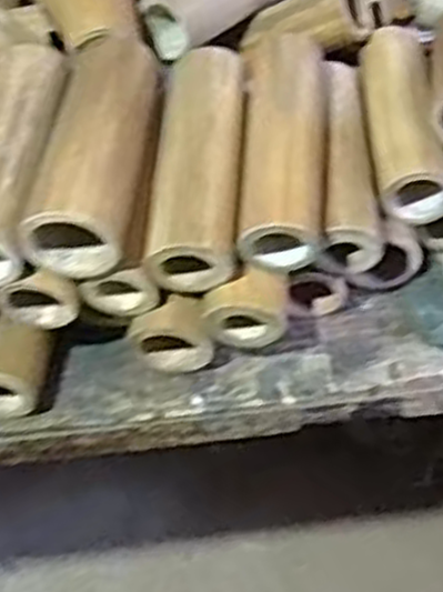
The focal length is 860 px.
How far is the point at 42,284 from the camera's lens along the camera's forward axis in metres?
0.560

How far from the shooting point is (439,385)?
601 mm

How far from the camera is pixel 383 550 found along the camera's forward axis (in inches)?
41.79

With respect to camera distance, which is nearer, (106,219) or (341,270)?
(106,219)

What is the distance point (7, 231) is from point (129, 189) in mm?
77

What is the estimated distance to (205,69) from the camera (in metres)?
0.611

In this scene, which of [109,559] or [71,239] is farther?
[109,559]

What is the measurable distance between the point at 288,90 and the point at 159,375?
217 millimetres

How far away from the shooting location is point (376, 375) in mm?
608

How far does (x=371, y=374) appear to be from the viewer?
0.609m

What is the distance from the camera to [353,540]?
1.070 m

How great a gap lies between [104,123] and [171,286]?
0.113 metres

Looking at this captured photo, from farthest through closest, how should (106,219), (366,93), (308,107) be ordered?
(366,93) > (308,107) > (106,219)

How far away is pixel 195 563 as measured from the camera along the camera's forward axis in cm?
107.6

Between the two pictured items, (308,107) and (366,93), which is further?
(366,93)

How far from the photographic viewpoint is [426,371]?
600mm

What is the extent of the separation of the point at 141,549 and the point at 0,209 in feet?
2.300

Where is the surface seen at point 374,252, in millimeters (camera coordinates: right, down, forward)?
(104, -30, 581)

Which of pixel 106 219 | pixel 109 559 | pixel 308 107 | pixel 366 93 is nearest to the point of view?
pixel 106 219

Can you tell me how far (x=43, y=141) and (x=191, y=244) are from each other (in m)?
0.123

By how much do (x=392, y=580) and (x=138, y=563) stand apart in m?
0.302

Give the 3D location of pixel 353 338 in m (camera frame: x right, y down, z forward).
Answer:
(0.095, 0.029, 0.625)

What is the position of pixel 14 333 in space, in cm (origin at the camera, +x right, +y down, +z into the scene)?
(-13.4, 2.2, 58.3)
